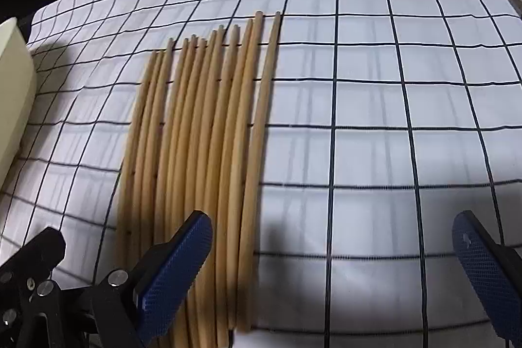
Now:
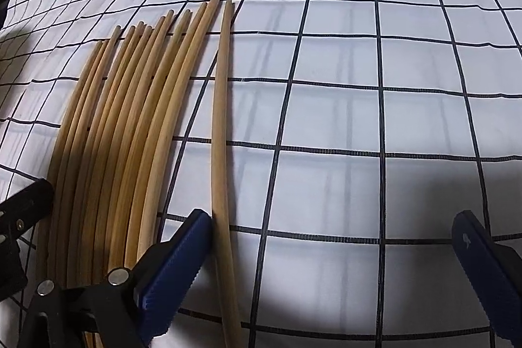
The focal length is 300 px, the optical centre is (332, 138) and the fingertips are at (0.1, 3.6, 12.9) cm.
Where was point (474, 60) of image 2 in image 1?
[470, 58]
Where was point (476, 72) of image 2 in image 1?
[472, 67]
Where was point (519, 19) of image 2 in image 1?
[505, 23]
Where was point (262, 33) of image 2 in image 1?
[304, 43]
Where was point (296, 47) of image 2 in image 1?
[334, 54]
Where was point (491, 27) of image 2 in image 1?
[483, 31]
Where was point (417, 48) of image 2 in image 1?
[426, 51]
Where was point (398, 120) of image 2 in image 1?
[418, 104]
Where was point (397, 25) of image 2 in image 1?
[409, 34]
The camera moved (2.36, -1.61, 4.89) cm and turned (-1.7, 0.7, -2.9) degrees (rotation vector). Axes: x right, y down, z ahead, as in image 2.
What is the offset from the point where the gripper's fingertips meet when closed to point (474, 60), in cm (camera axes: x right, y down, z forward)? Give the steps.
Match in image 1: (470, 58)
Lens distortion: too large to triangulate
Depth ≈ 16.1 cm
Right of the camera ≈ 8.5 cm
Down from the camera ≈ -4.6 cm
Offset = (right, down, depth) - fingertips = (8.5, -4.6, 16.1) - (0.1, 3.6, 12.9) = (8.4, -8.2, 3.2) cm
Is that point where the fingertips would close? no
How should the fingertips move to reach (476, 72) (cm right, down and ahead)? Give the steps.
Match in image 1: (472, 67)
Lens distortion: too large to triangulate
Depth ≈ 15.6 cm
Right of the camera ≈ 8.3 cm
Down from the camera ≈ -3.8 cm
Offset = (right, down, depth) - fingertips = (8.3, -3.8, 15.6) - (0.1, 3.6, 12.9) = (8.2, -7.4, 2.7) cm
Is that point where the fingertips would close? no
